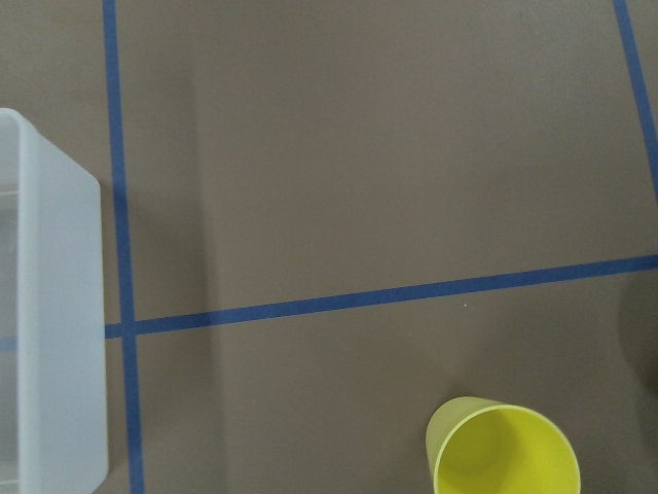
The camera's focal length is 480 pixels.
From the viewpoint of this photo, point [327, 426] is 34 cm away.
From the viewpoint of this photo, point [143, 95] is 37 cm away.
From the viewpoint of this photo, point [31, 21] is 38 cm away.
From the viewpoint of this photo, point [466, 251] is 35 cm away.
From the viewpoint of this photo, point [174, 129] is 36 cm away.
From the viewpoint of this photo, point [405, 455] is 33 cm away.
